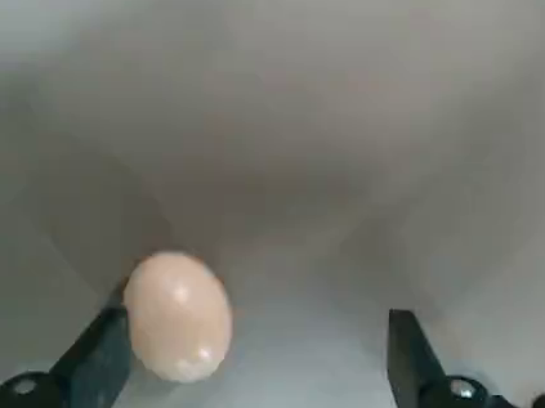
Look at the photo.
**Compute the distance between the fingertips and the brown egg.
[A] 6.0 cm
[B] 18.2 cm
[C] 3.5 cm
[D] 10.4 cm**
C

